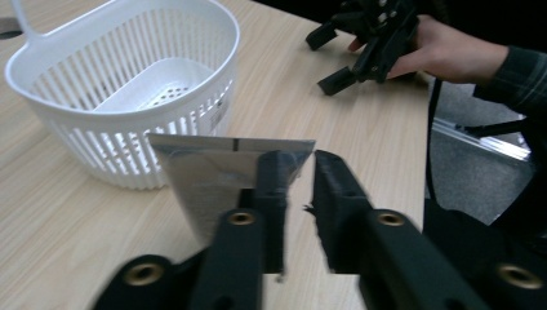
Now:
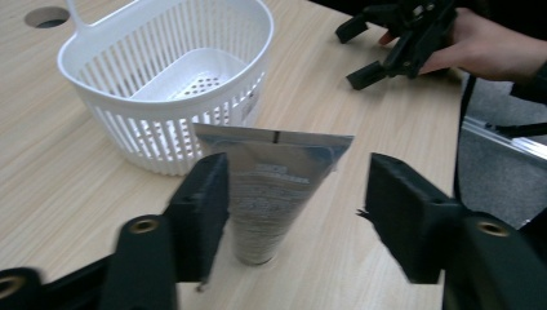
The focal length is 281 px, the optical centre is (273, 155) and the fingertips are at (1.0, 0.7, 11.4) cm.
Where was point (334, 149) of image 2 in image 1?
[297, 154]
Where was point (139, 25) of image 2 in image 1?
[101, 34]
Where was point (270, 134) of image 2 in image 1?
[229, 142]
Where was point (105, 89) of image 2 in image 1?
[64, 103]
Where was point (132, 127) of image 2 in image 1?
[92, 141]
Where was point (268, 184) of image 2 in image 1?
[233, 193]
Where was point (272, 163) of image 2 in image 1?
[235, 172]
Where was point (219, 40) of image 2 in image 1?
[188, 50]
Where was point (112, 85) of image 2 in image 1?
[73, 99]
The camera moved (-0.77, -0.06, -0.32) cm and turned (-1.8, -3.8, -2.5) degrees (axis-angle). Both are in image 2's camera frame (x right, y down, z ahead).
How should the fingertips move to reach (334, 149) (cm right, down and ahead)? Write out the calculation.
Match in image 1: (297, 154)
Lens distortion: small
Corrected for the turn = (297, 154) rotated by (1.8, 3.8, 2.5) degrees = (316, 147)
Disparity in x = 316 - 334 = -18 px
Pixels from centre = 316 - 273 = 43 px
Depth = (focal length * move right - pixels from centre * move ahead) / disparity = (281 * (-0.77) - 43 * (-0.32)) / (-18) = (-216.37 - (-13.76)) / (-18) = -202.61 / (-18) = 11.3 cm
Right of the camera = (x - centre x) * depth / focal length = (334 - 273) * 11.3 / 281 = 2.5 cm
Down from the camera = (y - centre y) * depth / focal length = (149 - 155) * 11.3 / 281 = -0.2 cm
From the fingertips = (right, down, depth) - fingertips = (2.5, -0.2, 11.3) - (1.0, 0.7, 11.4) = (1.5, -0.9, -0.1) cm
Would the fingertips close on that exact spot? yes
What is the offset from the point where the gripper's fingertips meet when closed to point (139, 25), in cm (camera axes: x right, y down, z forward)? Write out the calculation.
Match in image 1: (101, 34)
Lens distortion: small, but the point shifts too little to triangulate reliably
Depth by eye ≈ 22.9 cm
Right of the camera = (x - centre x) * depth / focal length = (139 - 273) * 22.9 / 281 = -10.9 cm
Down from the camera = (y - centre y) * depth / focal length = (25 - 155) * 22.9 / 281 = -10.6 cm
From the fingertips = (right, down, depth) - fingertips = (-10.9, -10.6, 22.9) - (1.0, 0.7, 11.4) = (-11.9, -11.3, 11.5) cm
Would the fingertips close on that exact spot? no
